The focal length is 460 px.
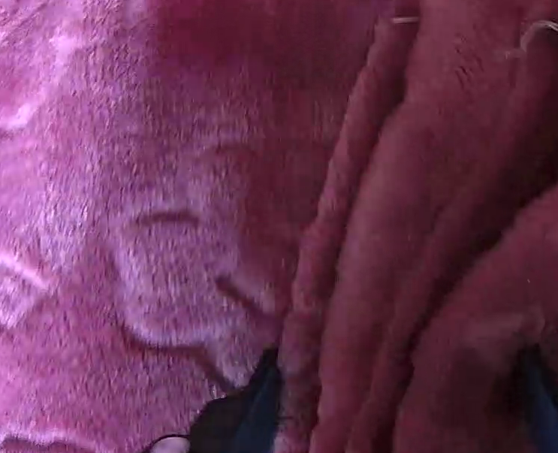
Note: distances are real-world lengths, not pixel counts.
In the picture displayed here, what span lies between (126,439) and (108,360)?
0.075 ft

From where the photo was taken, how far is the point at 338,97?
11.9 cm

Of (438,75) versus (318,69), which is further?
(318,69)

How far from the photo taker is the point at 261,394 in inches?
3.71

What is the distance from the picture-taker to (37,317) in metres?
0.12

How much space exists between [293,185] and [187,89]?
40 millimetres

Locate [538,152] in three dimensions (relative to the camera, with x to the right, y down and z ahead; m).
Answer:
(0.055, -0.016, 0.087)

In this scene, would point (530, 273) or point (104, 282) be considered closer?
point (530, 273)

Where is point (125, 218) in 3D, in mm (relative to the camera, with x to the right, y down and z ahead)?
(-42, -2, 121)

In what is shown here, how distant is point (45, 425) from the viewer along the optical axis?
120 millimetres

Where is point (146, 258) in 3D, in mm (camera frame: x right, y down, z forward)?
(-36, 8, 119)

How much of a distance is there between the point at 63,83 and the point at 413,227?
0.351 ft

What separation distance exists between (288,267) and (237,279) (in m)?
0.01

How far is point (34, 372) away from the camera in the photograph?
0.12m

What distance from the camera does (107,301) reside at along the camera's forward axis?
0.12 metres

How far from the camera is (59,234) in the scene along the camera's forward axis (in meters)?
0.12

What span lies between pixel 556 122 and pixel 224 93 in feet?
0.27

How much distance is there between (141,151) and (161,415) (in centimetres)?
7.1

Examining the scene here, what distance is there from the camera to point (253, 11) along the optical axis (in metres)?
0.12

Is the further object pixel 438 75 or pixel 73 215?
pixel 73 215

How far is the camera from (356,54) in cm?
11.8
